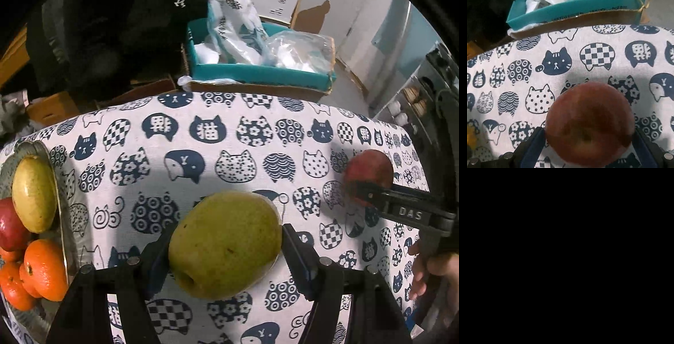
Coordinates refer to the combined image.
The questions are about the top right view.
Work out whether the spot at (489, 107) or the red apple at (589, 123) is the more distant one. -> The spot at (489, 107), I'd say.
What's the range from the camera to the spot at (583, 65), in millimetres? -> It's roughly 154 mm from the lens.
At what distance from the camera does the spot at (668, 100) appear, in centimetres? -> Estimated at 12.0 cm.
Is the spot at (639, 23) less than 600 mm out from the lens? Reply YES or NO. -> YES
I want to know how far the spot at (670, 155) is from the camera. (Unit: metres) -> I'd estimate 0.058 m.
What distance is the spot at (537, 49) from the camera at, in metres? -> Close to 0.171 m.
